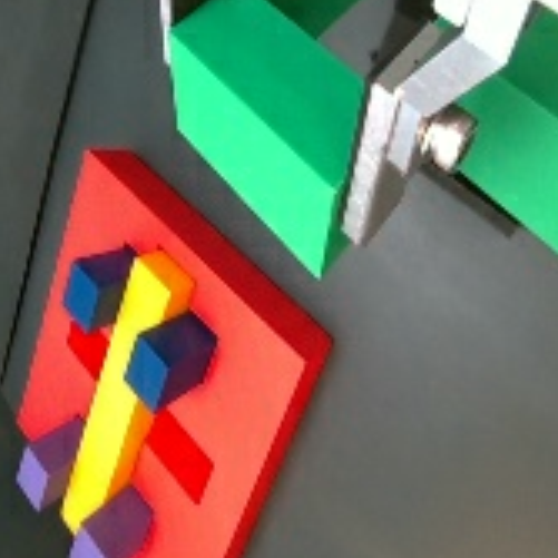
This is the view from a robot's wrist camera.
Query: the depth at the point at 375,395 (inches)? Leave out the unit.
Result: 15.6
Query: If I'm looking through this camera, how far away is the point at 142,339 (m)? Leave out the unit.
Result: 0.350
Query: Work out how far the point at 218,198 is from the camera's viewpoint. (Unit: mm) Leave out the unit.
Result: 437
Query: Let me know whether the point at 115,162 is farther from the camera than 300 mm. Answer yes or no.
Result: yes
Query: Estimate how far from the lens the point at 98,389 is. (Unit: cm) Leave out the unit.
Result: 41.3
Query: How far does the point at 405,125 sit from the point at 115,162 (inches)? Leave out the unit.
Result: 14.5
